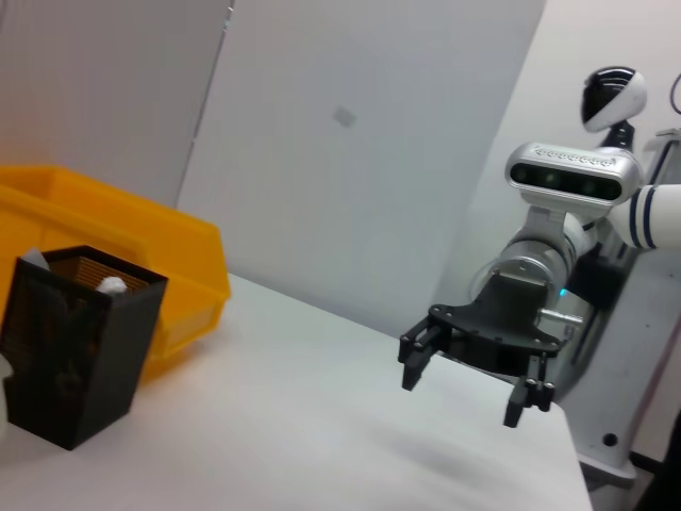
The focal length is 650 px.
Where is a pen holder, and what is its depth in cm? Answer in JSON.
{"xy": [75, 341], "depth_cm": 40.8}
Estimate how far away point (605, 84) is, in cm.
202.9
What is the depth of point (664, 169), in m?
1.976
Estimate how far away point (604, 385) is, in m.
2.022
